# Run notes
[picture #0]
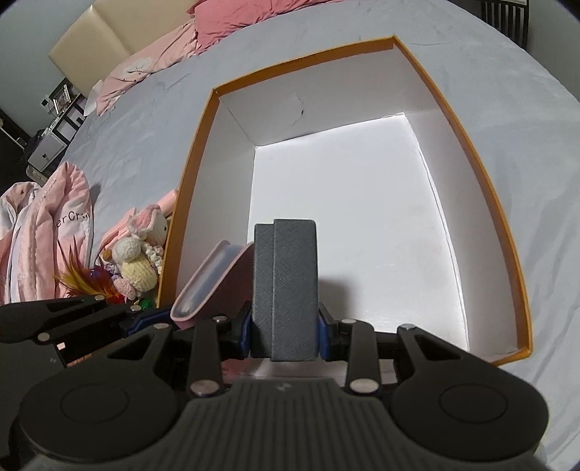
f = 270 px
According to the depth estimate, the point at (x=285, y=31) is fifty-four centimetres from the camera.
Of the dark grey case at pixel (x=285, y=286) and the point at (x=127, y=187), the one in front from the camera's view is the dark grey case at pixel (x=285, y=286).
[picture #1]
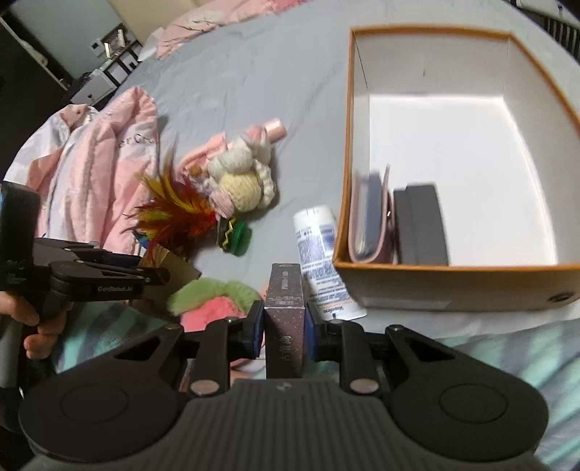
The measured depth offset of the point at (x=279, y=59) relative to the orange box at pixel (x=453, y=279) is thirty-four centimetres.
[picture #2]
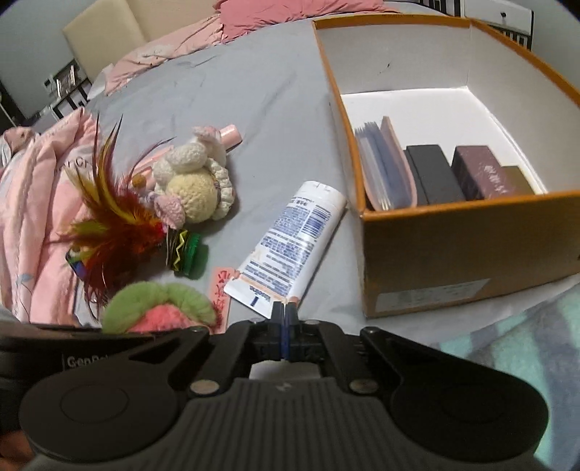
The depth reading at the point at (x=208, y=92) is forty-three centimetres.
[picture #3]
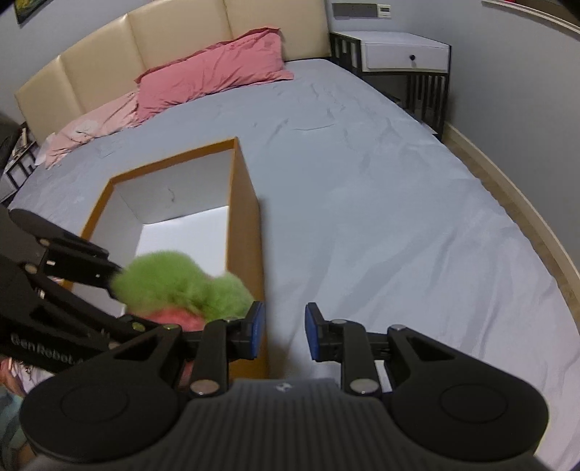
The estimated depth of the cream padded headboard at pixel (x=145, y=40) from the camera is eighty centimetres.
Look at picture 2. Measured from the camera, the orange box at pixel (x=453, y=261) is ten centimetres away.
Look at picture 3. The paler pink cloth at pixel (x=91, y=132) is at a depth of eighty-six centimetres.
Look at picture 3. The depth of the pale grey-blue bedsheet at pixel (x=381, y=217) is thirty-five centimetres.
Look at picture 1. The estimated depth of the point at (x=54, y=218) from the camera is thirty-two centimetres.
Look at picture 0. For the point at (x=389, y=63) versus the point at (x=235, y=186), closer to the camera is the point at (x=389, y=63).
